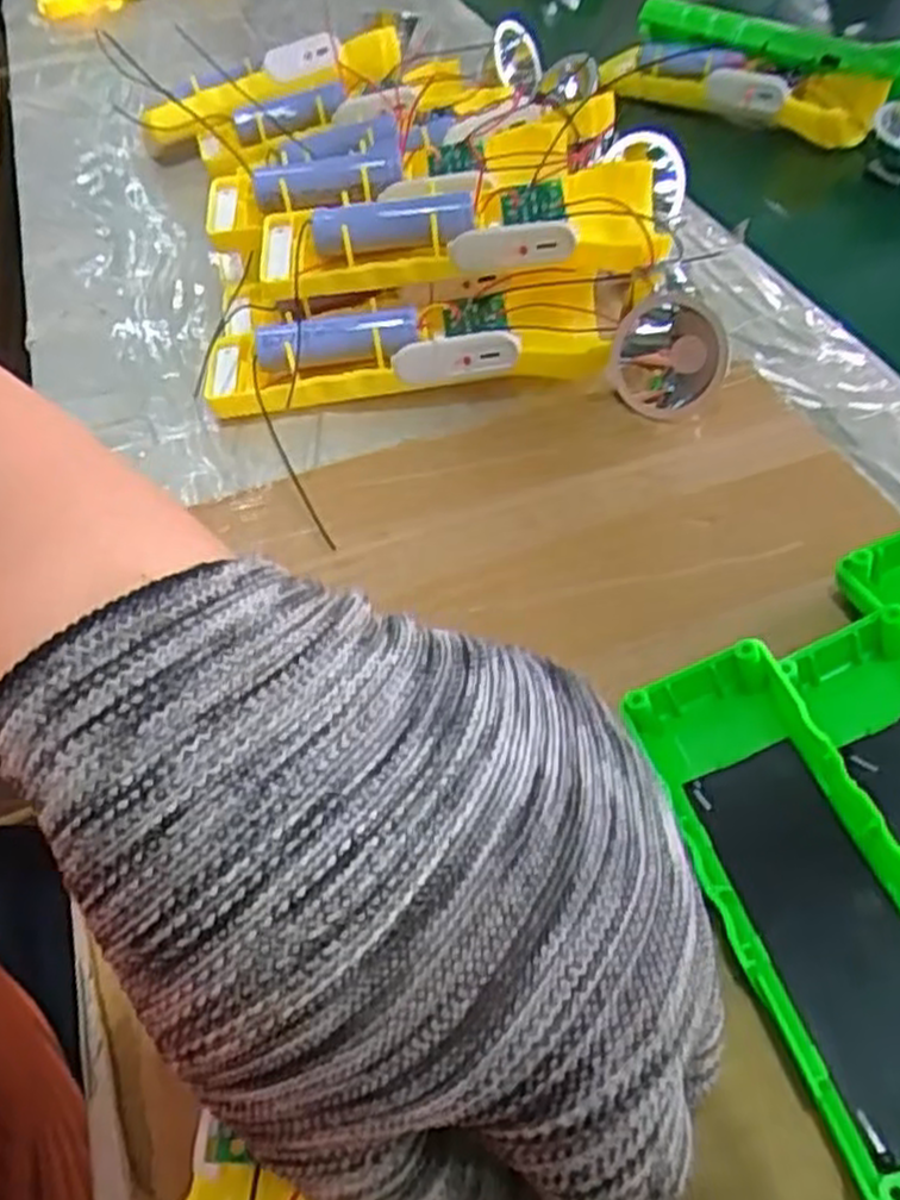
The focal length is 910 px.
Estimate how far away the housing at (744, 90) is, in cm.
50.4
